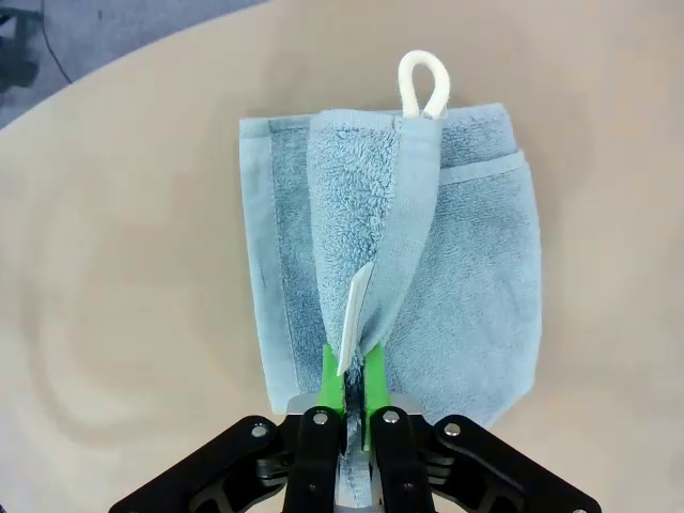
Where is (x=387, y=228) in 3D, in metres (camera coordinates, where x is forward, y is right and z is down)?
(0.128, 0.015, -0.012)

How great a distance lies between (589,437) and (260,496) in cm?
29.3

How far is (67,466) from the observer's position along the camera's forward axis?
28.5 centimetres

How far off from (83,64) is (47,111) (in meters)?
1.197

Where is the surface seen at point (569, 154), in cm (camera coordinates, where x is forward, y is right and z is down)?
(20.7, 14.1, -6.8)

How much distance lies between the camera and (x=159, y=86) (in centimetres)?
20.3

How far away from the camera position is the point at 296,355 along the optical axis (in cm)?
22.8

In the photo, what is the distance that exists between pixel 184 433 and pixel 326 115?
0.830ft

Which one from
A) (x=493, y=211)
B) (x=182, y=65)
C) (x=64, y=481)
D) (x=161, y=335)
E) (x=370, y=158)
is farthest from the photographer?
(x=64, y=481)

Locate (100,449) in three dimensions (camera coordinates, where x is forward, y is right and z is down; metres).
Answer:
(0.273, -0.219, 0.167)

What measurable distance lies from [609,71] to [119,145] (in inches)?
12.86

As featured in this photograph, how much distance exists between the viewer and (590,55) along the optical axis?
19.0 centimetres

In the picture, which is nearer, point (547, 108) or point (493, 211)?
point (493, 211)

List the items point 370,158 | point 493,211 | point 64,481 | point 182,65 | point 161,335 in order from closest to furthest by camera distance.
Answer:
point 370,158 → point 493,211 → point 182,65 → point 161,335 → point 64,481

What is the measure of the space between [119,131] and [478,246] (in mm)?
226

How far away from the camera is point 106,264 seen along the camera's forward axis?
0.231 meters

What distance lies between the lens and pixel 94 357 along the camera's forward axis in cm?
24.9

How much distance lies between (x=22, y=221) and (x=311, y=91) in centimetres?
24.0

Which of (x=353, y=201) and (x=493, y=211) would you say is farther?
(x=493, y=211)

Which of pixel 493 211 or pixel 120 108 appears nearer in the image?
pixel 493 211

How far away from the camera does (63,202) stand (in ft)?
0.727

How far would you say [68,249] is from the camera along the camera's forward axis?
230 millimetres

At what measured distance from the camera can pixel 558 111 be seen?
0.201 metres
